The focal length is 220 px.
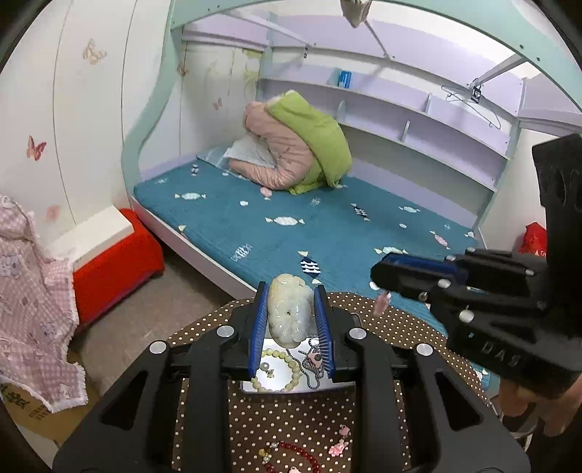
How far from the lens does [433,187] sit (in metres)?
1.300

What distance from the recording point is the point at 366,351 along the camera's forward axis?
6.8cm

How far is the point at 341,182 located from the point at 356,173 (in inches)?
8.09

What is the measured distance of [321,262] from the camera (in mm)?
840

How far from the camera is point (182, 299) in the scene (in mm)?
1055

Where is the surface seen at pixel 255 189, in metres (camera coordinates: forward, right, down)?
(1.211, -0.201, -0.248)

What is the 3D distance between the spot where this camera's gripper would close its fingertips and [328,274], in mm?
687

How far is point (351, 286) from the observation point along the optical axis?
2.490ft

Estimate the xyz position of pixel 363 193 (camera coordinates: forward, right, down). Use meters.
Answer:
(1.389, 0.468, -0.271)

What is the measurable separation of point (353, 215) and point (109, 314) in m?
1.442

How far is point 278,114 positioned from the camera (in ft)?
3.580

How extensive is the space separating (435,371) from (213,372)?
0.236ft

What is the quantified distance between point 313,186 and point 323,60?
3.258 feet

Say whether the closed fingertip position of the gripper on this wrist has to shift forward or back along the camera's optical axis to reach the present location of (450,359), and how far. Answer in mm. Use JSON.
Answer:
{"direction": "forward", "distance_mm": 135}

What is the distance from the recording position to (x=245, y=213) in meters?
1.020

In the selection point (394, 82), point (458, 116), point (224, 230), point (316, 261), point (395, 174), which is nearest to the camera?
point (316, 261)

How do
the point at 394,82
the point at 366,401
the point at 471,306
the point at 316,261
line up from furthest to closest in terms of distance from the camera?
1. the point at 394,82
2. the point at 316,261
3. the point at 471,306
4. the point at 366,401

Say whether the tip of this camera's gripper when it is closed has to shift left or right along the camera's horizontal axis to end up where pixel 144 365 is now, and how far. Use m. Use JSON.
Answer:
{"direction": "left", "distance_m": 0.050}

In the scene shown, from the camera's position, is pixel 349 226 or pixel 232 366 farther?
pixel 349 226

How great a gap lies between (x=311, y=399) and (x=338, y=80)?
1.625 m

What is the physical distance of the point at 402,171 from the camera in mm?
1374

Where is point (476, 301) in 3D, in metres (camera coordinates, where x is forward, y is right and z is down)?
(0.071, 0.083, 0.030)

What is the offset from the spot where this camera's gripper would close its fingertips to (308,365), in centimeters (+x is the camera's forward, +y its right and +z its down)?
(12.2, 2.2, 13.5)

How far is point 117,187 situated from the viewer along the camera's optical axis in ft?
3.172

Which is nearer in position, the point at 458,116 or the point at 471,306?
the point at 471,306

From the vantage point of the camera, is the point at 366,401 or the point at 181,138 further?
the point at 181,138

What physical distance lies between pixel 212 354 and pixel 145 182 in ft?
4.483
